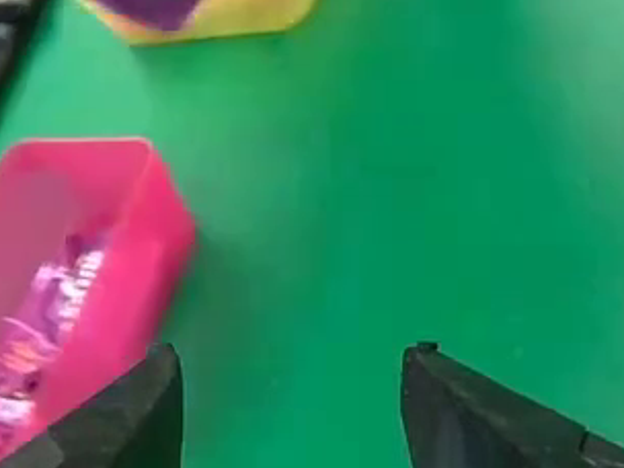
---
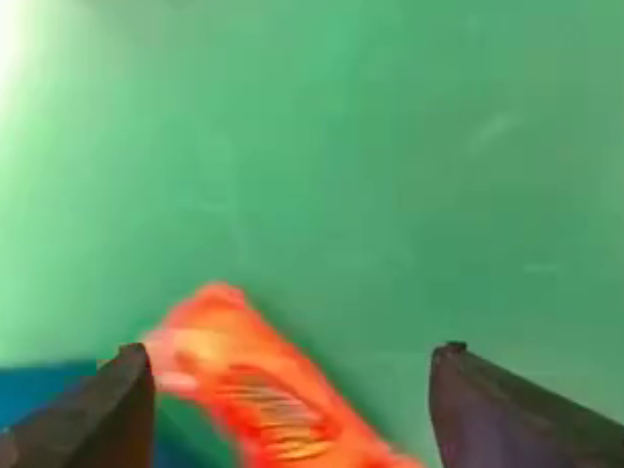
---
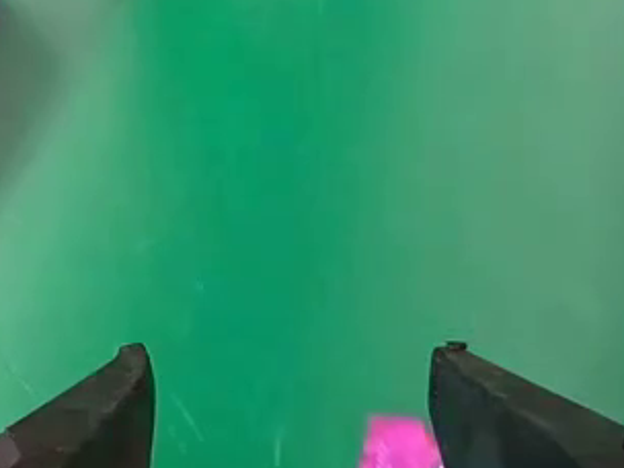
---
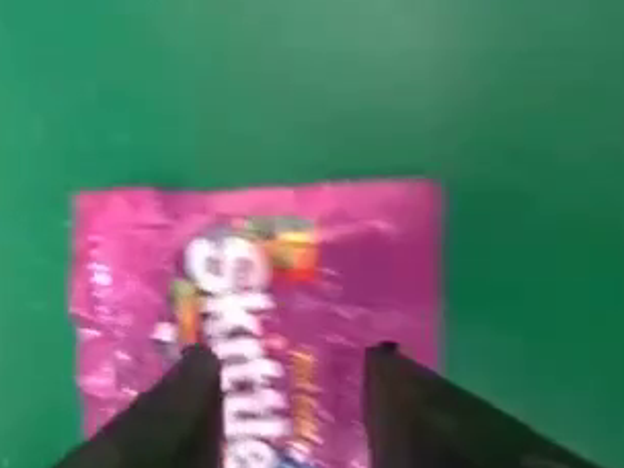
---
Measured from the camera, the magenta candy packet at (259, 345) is 12.4 centimeters away.
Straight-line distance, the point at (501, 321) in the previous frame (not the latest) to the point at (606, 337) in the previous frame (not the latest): 3.3 centimeters.
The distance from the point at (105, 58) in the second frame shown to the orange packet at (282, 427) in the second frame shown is 12.4 centimeters.
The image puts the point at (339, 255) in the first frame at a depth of 34.7 centimeters.
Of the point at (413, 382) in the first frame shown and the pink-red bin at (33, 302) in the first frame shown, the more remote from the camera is the pink-red bin at (33, 302) in the first frame shown.
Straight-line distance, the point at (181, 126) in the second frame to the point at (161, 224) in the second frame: 3.1 centimeters.
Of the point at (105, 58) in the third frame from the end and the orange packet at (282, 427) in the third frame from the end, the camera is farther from the point at (105, 58) in the third frame from the end.
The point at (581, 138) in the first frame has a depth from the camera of 33.3 centimeters.
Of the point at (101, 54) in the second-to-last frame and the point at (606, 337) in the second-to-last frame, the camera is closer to the point at (606, 337) in the second-to-last frame.
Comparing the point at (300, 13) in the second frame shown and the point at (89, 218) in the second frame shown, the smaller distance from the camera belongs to the point at (300, 13) in the second frame shown.
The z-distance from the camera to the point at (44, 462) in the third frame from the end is 6.4 centimeters.
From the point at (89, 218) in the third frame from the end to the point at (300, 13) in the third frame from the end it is 9.2 centimeters.
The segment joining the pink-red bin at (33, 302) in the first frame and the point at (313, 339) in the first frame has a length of 19.0 centimeters.
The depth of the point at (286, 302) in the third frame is 25.9 centimeters.
